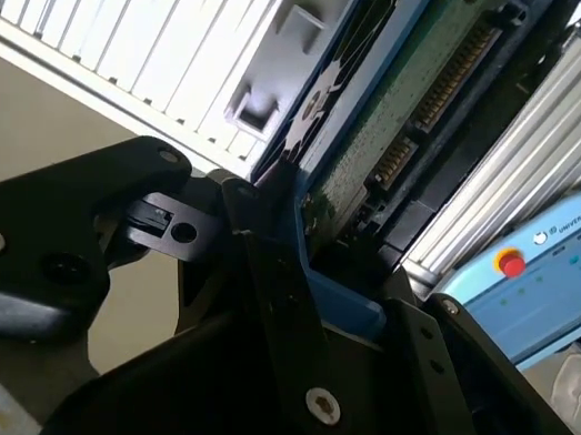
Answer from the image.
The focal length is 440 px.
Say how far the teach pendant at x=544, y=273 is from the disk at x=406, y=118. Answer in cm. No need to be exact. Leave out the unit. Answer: 56
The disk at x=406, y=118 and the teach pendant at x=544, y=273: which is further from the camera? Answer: teach pendant
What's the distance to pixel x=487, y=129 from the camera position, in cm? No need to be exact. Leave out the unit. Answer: 11
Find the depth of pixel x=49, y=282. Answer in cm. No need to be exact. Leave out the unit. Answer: 7
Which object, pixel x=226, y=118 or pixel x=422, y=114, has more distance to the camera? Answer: pixel x=226, y=118
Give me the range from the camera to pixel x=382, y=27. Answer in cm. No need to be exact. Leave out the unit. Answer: 15
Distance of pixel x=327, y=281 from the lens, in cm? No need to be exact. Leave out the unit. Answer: 11
